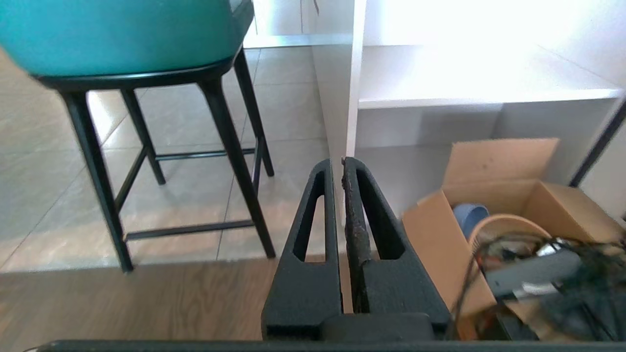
| the blue cup @ (469,218) z-depth | 71.0 centimeters. |
| depth at pixel (205,175) | 114.9 centimeters. |
| deeper object, pixel (274,134) vs pixel (544,288) | Pixel (274,134). |
| pixel (226,121) camera range | 63.3 centimeters. |
| farther from camera (pixel (139,275) vs pixel (14,214)) | Pixel (14,214). |
